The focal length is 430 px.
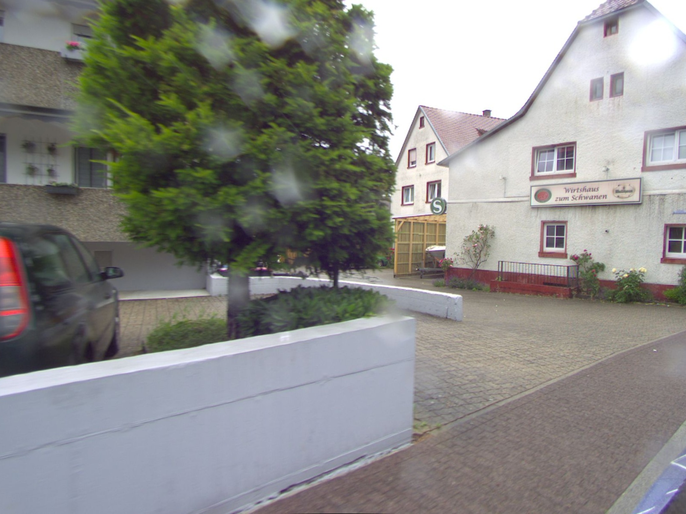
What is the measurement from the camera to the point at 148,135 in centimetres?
260

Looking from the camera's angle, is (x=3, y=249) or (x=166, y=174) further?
(x=166, y=174)

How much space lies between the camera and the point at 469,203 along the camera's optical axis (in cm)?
1822

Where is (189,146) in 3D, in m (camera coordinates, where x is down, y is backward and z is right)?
(-0.67, -2.69, -0.97)

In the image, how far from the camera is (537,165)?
1625 centimetres

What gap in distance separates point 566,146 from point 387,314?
11.5m

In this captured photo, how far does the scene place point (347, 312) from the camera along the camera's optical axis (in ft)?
27.7

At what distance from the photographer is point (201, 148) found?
2.82m

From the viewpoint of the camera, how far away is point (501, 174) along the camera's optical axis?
1692cm

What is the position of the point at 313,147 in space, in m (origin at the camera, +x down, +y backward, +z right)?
(-0.74, -2.96, -0.21)

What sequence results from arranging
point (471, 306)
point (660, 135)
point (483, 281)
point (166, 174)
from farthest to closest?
point (483, 281) > point (660, 135) > point (471, 306) > point (166, 174)

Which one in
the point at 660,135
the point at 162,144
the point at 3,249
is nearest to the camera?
the point at 3,249

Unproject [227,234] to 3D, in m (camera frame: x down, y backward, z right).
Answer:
(-0.14, -2.77, -0.76)

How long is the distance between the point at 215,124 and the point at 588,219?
15.3 metres

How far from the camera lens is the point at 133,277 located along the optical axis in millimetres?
2674

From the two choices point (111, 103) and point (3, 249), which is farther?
point (111, 103)

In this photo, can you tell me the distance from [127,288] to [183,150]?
885mm

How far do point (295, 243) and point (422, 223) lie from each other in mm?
21373

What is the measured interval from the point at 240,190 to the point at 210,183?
192mm

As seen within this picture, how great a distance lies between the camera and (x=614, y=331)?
25.0 ft

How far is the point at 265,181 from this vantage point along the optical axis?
2.77 meters

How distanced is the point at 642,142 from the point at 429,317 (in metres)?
10.7

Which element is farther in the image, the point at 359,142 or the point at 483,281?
the point at 483,281
